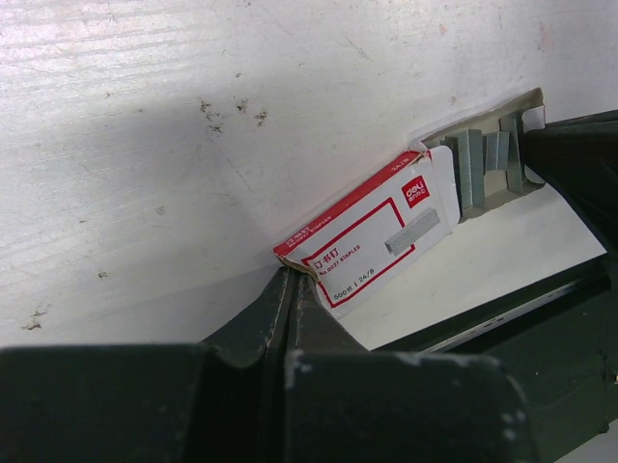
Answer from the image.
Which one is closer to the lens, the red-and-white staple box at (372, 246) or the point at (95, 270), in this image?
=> point at (95, 270)
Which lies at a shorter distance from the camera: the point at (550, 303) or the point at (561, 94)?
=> point at (561, 94)
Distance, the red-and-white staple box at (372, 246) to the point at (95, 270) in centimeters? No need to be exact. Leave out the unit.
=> 10
